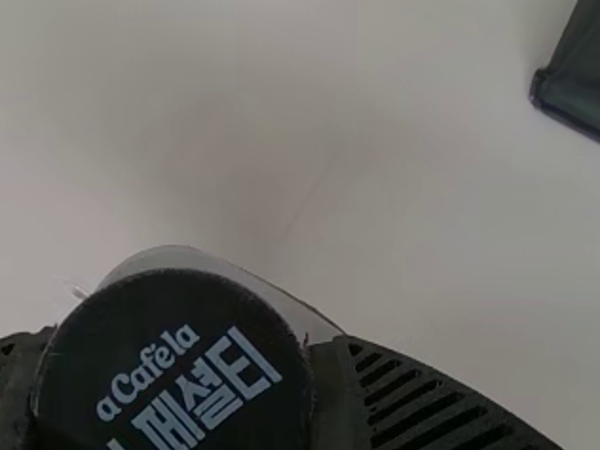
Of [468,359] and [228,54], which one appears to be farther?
[228,54]

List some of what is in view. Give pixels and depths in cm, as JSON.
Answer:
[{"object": "coffee bottle", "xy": [173, 409], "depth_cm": 9.2}]

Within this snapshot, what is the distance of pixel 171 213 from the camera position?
1.095 feet

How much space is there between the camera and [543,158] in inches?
13.97

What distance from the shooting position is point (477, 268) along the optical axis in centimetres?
33.3

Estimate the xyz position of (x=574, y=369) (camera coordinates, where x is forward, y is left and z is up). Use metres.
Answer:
(0.320, -0.115, -0.061)

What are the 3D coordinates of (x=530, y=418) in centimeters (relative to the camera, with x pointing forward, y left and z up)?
(31.1, -9.6, -8.1)

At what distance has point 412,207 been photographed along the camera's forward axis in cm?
34.2

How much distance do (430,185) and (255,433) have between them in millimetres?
266

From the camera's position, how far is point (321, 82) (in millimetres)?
362

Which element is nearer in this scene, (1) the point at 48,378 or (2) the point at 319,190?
(1) the point at 48,378

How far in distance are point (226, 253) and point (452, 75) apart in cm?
13.8

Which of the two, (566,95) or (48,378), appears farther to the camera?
(566,95)

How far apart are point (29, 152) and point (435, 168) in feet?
0.61

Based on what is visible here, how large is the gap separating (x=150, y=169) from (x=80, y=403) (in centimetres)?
25.6

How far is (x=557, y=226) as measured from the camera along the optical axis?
34.3 centimetres

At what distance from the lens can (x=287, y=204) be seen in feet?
1.11

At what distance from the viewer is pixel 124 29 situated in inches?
14.44
